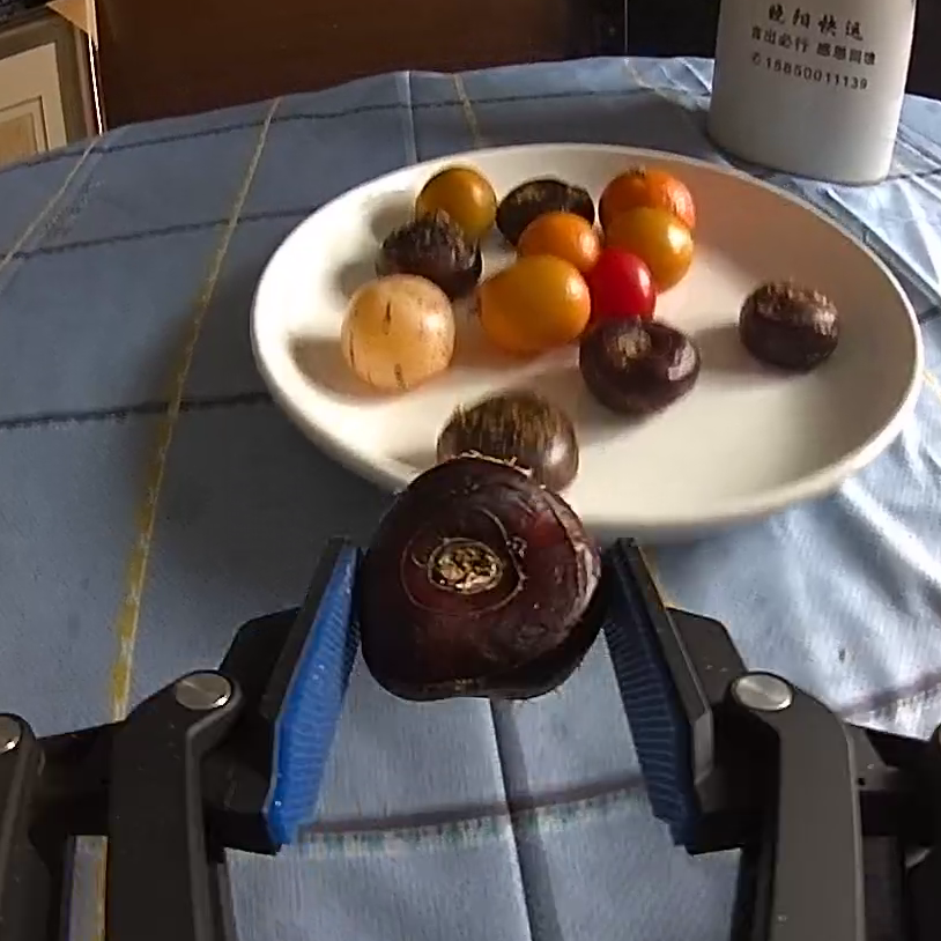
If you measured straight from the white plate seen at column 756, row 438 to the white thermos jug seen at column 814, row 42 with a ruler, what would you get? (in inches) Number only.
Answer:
11.3
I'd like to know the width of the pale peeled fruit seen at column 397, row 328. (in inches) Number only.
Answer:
1.5
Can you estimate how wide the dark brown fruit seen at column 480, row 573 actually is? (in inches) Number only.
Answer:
1.5
